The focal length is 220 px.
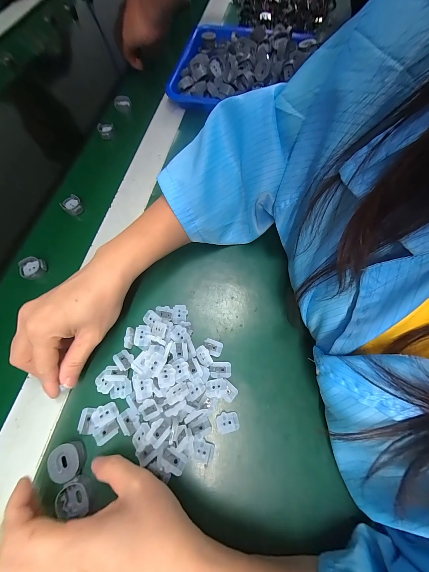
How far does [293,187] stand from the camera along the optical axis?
0.695 ft

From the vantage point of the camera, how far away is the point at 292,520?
0.624 feet

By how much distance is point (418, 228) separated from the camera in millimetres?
134

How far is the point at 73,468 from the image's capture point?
0.625 ft

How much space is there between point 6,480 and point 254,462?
22.0 centimetres

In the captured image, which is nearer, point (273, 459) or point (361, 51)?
point (361, 51)

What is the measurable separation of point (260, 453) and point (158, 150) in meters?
0.42

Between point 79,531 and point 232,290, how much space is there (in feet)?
0.73

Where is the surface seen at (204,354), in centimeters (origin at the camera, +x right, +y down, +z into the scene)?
(-1.1, 7.0, 22.8)

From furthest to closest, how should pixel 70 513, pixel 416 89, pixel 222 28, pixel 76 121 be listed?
pixel 76 121 → pixel 222 28 → pixel 70 513 → pixel 416 89

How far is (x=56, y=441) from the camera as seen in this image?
0.21 metres

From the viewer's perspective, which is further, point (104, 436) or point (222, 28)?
point (222, 28)

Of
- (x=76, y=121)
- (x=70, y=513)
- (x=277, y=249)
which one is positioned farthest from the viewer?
(x=76, y=121)

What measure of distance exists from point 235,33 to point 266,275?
1.594 ft

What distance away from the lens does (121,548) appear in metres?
0.14

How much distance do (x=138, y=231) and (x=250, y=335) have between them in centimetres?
16.4

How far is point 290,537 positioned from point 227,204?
12.38 inches

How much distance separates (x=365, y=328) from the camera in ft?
0.53

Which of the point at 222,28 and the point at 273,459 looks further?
the point at 222,28

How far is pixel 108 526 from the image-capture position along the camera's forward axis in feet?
0.48

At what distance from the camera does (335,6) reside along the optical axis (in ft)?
1.74

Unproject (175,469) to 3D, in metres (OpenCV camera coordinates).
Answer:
(-0.034, 0.160, 0.192)

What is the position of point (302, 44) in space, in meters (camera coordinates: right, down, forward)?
(0.152, -0.419, 0.384)
